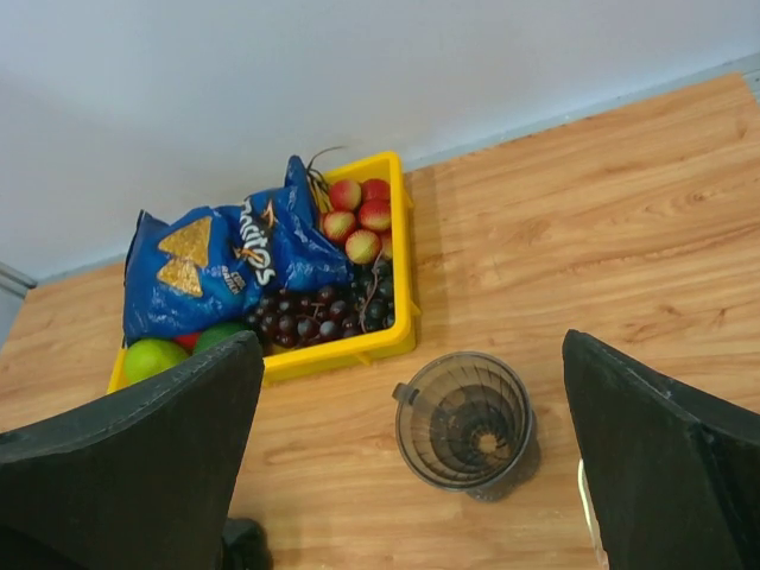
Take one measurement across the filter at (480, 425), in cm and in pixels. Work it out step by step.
Actual size: about 10.6 cm
Edges: (398, 437), (535, 418)
Size in the image = sqrt((535 - 398)^2 + (437 - 418)^2) = 138 px
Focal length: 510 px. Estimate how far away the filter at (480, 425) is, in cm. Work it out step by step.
Depth = focal length * actual size / size in the image = 510 * 10.6 / 138 = 39.2 cm
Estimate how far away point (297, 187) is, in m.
0.57
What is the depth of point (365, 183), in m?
0.58
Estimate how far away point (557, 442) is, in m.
0.43
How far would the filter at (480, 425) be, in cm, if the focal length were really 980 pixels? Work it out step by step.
Depth = focal length * actual size / size in the image = 980 * 10.6 / 138 = 75.3 cm
